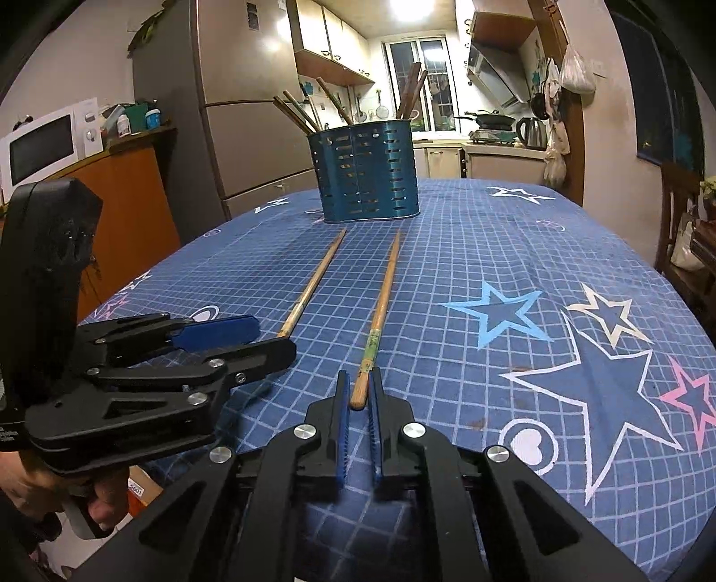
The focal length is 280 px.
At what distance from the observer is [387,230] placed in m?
0.332

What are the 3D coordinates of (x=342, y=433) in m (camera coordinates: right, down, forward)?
(-0.005, 0.042, 0.084)

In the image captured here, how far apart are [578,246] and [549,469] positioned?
0.264m

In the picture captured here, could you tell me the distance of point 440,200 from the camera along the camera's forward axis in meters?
0.435

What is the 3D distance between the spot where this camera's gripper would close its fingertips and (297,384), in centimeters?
3.5

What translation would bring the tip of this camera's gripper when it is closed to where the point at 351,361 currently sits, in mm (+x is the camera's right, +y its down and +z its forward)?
(-4, -5, 21)

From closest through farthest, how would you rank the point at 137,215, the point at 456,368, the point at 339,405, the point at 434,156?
the point at 339,405, the point at 456,368, the point at 137,215, the point at 434,156

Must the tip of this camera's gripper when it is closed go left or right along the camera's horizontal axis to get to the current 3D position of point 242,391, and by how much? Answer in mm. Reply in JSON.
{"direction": "left", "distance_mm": 65}

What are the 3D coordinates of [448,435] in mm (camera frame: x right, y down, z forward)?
(38, 54, 101)

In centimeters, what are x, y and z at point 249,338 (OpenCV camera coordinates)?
(-7.2, 2.2, 17.3)

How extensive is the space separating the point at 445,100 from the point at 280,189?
289.4 cm

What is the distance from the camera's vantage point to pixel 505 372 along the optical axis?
123mm

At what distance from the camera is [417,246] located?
27.4cm

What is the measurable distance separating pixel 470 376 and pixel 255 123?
3.565 ft

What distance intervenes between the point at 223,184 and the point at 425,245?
2.625ft

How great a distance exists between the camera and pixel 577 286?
17.0cm

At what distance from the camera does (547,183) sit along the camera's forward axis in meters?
1.083

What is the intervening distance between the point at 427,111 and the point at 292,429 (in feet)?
12.082

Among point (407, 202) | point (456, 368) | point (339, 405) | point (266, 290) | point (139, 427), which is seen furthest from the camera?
point (407, 202)

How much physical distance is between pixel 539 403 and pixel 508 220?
28.9 centimetres

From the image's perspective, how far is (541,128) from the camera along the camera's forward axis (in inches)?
42.05

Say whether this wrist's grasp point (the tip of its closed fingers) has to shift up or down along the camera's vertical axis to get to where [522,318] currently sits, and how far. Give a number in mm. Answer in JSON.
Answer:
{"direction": "up", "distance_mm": 28}

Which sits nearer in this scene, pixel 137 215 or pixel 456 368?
pixel 456 368

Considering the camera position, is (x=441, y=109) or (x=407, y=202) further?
(x=441, y=109)

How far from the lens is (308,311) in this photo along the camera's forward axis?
0.658ft

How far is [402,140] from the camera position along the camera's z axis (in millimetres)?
314

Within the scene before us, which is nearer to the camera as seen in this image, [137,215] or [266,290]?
[266,290]
